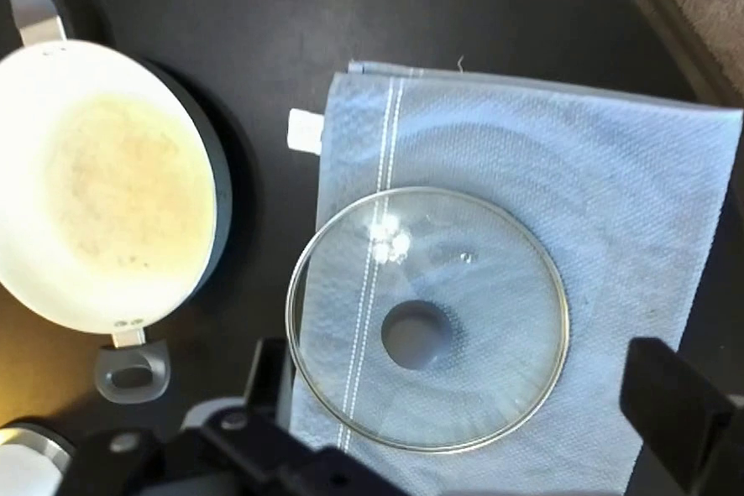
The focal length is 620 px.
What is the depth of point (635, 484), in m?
0.57
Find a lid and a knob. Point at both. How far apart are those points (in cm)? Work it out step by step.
Lid: pixel (430, 289), depth: about 57.4 cm
Knob: pixel (415, 336), depth: about 53.3 cm
Offset in the image plane: about 4.6 cm
Depth offset = 57.4 - 53.3 = 4.1 cm
Distance = sqrt(offset in the image plane^2 + depth offset^2) = sqrt(4.6^2 + 4.1^2) = 6.2 cm
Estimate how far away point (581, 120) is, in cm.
51.7
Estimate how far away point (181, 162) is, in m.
0.62
